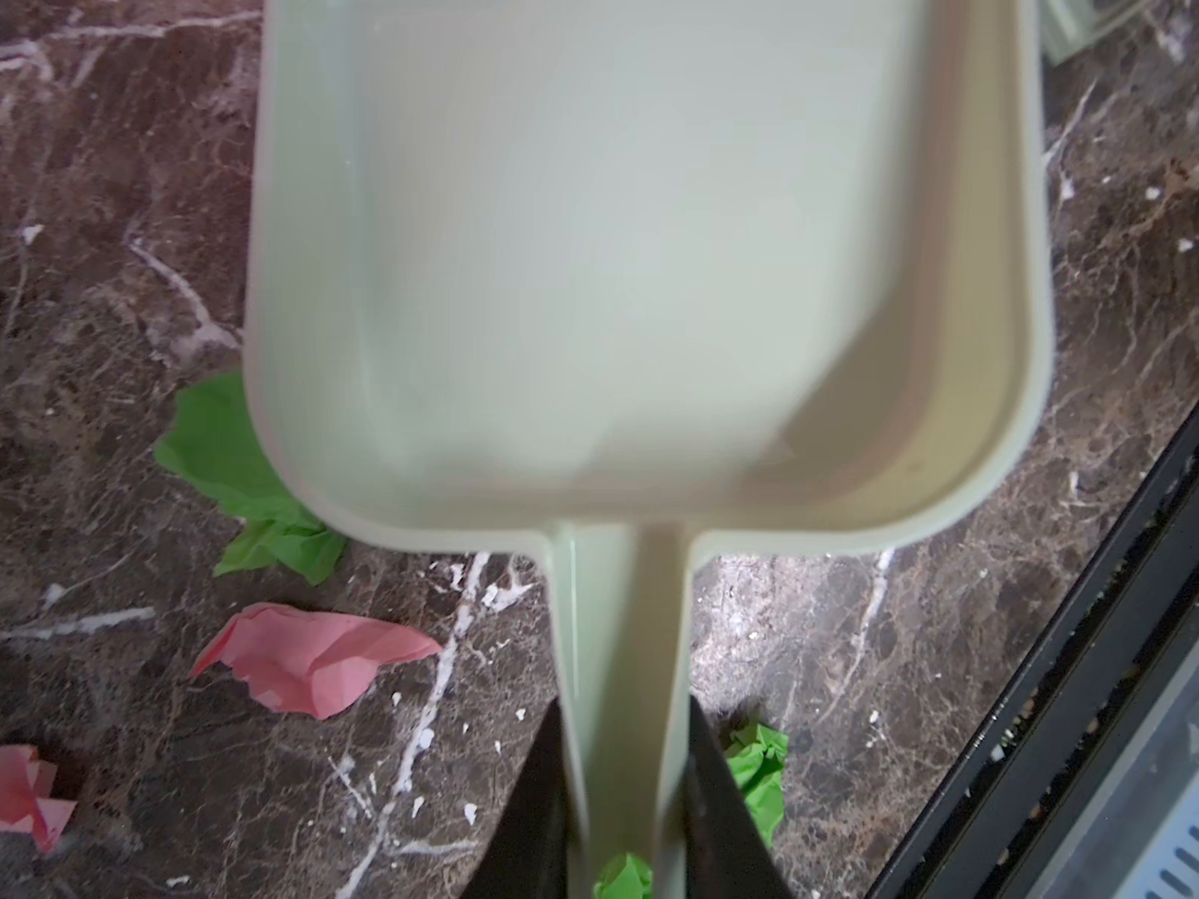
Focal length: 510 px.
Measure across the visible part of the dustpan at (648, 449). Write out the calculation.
Real size ~ 10.9 cm
Endpoints: (263, 449), (1023, 449)
Size in pixels = 1023 - 263 = 760 px
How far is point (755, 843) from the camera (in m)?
0.06
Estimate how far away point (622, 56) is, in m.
0.10
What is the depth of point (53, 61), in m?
0.21
